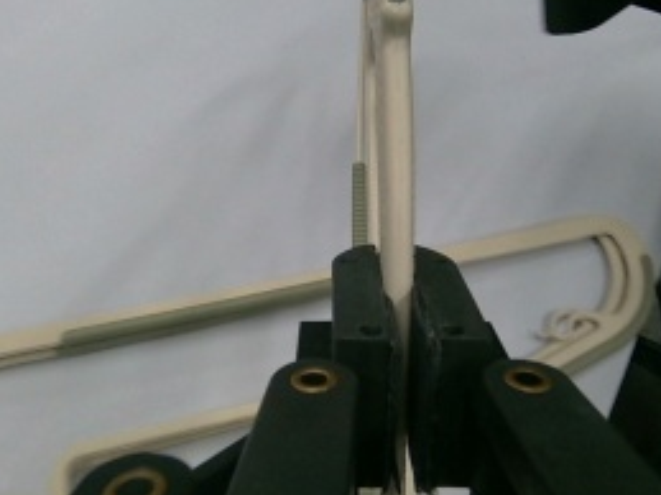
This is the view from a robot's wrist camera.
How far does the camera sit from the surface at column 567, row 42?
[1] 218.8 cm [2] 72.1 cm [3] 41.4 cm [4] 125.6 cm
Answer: [3] 41.4 cm
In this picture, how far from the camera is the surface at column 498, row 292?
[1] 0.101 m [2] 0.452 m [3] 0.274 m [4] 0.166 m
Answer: [3] 0.274 m
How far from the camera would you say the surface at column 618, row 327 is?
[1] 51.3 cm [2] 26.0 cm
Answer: [2] 26.0 cm
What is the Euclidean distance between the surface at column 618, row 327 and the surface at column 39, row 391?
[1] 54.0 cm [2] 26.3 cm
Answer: [2] 26.3 cm
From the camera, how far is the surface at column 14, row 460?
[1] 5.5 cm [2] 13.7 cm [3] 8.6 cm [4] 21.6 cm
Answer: [4] 21.6 cm
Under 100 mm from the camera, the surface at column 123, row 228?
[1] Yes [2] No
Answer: [2] No
